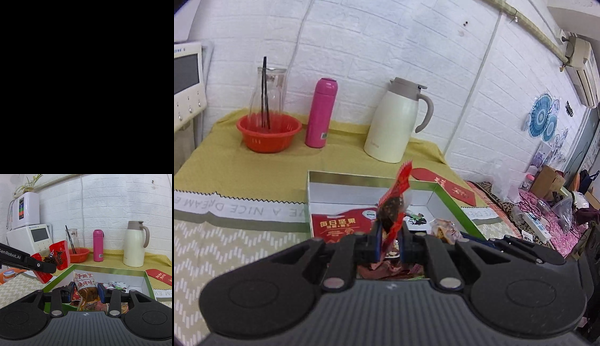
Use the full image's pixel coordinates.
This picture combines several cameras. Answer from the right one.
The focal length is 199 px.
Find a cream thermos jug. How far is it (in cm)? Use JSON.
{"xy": [394, 122], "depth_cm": 56.9}
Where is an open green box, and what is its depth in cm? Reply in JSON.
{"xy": [451, 205], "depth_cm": 39.8}
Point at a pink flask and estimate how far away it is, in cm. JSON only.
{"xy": [322, 113], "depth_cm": 50.1}
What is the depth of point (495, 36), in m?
0.597
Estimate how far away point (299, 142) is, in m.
0.537
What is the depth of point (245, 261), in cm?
19.2
